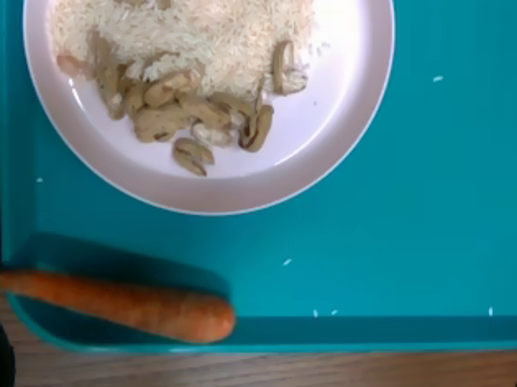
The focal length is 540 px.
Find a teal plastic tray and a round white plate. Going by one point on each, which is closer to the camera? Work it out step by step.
Teal plastic tray: at (406, 259), depth: about 32.8 cm
Round white plate: at (322, 118), depth: about 29.8 cm
Compare the depths: 29.8 < 32.8
Closer: round white plate
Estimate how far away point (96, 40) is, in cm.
26.5
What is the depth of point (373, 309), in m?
0.332
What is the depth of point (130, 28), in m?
0.265
